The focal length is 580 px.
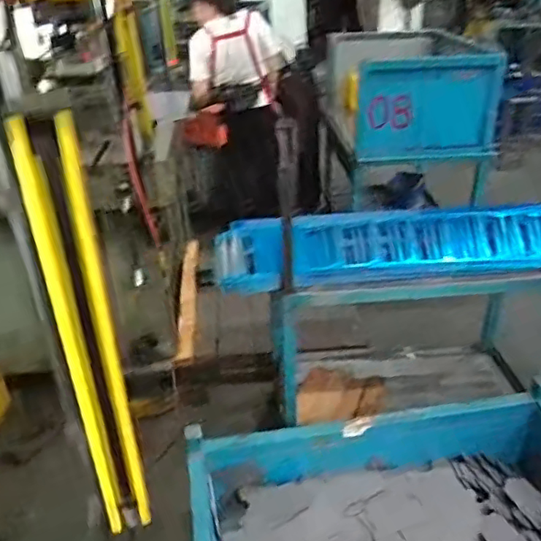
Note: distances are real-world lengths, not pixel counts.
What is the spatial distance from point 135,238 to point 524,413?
1461 millimetres

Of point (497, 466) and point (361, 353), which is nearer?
point (497, 466)

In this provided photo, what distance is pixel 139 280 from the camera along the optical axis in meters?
2.21

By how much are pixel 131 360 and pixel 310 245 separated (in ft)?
3.53

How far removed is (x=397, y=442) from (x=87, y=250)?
1.24 metres

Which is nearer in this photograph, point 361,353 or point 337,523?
point 337,523

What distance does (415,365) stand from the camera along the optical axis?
8.279 ft

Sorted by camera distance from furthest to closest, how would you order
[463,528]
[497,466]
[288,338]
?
[288,338] > [497,466] > [463,528]

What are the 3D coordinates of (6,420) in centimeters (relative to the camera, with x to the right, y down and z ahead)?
(-109.8, 62.6, 236.2)

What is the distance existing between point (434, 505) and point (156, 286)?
53.11 inches

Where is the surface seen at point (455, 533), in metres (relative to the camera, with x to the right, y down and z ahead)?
(0.434, 0.614, 1.304)

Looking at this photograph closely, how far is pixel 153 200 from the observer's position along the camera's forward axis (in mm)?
1846

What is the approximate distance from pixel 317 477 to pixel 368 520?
0.598ft

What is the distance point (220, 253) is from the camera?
1739 mm

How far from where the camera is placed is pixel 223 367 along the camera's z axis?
2426mm

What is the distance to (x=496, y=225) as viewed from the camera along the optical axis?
5.779ft

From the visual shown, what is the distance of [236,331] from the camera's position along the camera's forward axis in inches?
104.63

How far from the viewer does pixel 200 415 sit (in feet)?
8.18

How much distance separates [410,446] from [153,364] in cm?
124.1

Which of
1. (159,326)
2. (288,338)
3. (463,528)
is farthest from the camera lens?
(159,326)

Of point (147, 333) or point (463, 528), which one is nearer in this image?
point (463, 528)

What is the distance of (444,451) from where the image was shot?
156.4 cm

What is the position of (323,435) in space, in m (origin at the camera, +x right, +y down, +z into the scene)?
(0.142, 0.442, 1.516)
